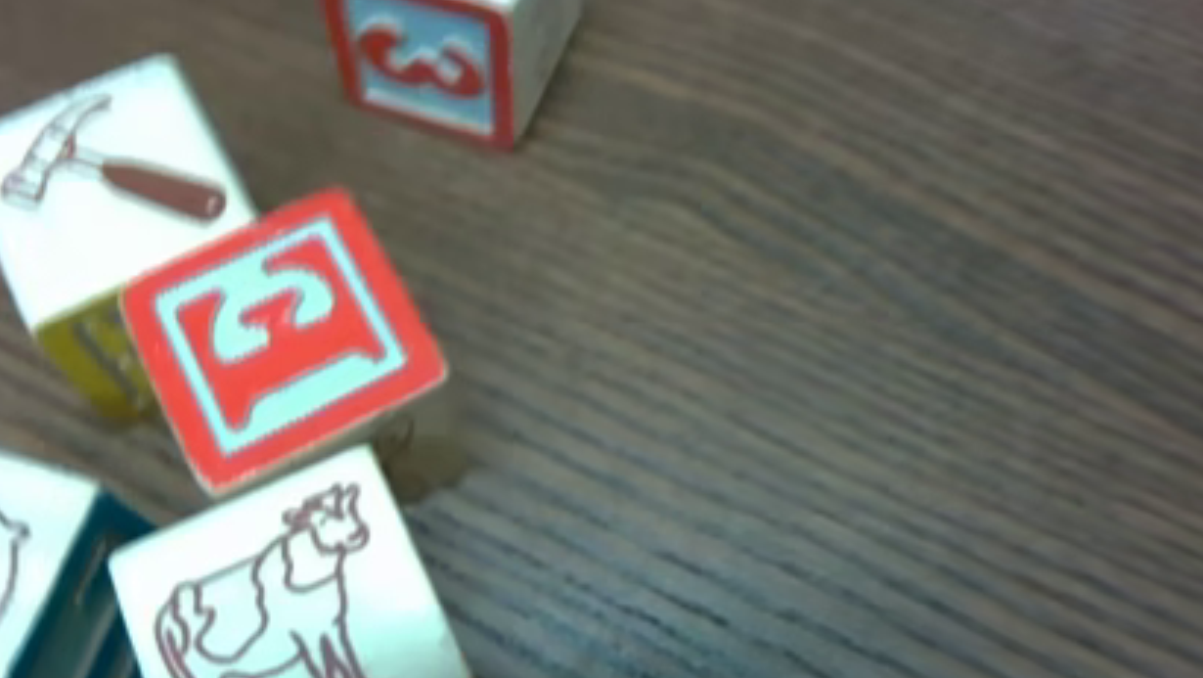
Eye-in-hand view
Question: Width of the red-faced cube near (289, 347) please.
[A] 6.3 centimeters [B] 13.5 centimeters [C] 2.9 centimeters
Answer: C

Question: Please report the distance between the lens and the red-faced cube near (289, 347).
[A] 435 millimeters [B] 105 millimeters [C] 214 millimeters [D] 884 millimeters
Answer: B

